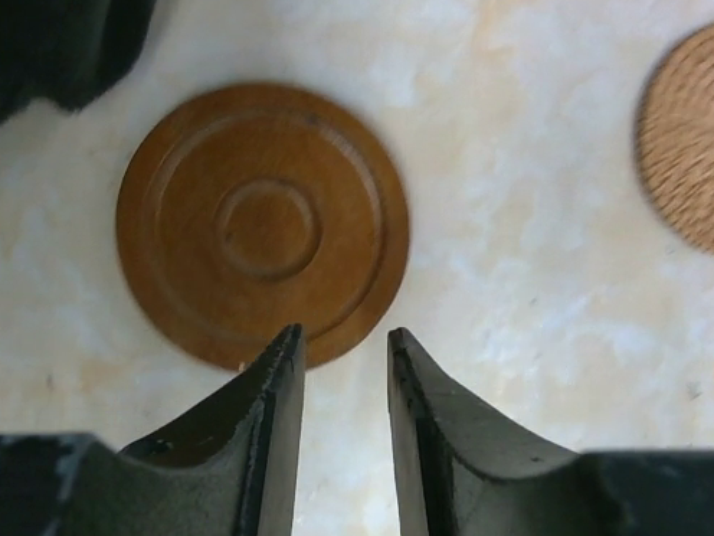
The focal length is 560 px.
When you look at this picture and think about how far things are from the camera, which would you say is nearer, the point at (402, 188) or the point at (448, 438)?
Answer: The point at (448, 438)
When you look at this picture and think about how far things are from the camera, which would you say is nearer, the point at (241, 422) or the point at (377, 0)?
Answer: The point at (241, 422)
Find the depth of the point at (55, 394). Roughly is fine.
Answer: 0.21 meters
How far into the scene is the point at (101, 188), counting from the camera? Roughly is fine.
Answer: 0.21 meters
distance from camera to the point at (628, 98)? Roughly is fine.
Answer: 0.23 meters
